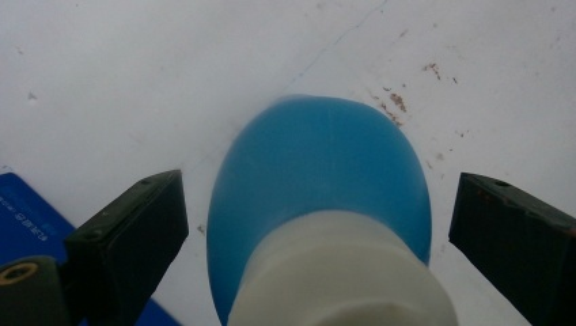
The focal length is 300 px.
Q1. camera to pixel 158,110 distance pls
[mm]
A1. 200 millimeters

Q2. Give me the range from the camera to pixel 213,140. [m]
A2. 0.206 meters

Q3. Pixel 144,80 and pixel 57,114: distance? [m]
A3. 0.064 meters

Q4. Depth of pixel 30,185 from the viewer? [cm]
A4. 20.7 centimeters

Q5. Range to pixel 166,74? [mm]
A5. 195 millimeters

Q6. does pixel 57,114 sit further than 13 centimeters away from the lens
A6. yes

